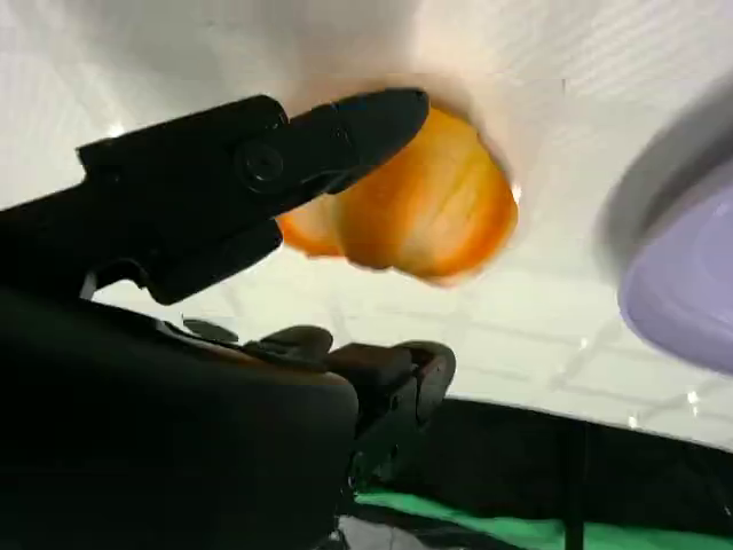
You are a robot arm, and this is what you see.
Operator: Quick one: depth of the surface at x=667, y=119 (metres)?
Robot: 0.131 m
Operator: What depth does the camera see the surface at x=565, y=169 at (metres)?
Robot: 0.155 m
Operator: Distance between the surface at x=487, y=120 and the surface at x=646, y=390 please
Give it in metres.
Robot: 0.252 m
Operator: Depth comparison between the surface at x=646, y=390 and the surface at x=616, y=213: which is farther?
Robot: the surface at x=646, y=390
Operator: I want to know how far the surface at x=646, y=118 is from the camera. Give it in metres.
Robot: 0.132 m
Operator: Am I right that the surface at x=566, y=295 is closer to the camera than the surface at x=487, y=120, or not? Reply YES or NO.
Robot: NO
